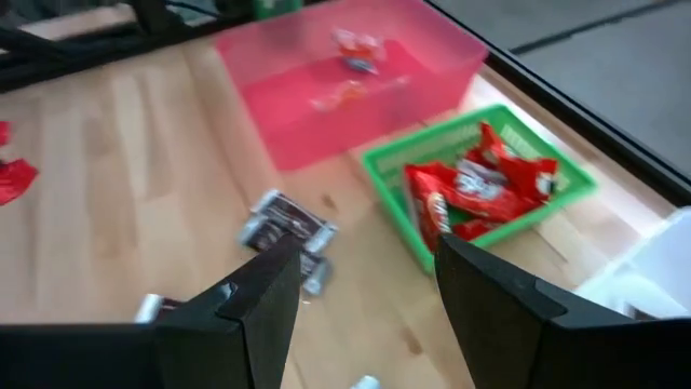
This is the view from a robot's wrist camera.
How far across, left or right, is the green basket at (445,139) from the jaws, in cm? 8.2 cm to the right, more or less.
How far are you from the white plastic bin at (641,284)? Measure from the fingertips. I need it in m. Around 0.279 m to the white plastic bin at (641,284).
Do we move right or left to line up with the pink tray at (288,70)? From what I can see, left.
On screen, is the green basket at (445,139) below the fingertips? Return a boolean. False.
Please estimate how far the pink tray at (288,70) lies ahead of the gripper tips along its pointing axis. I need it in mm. 397 mm ahead.
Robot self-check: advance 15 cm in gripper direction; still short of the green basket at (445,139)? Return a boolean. true
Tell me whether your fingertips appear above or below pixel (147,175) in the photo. The fingertips appear below pixel (147,175) in the photo.
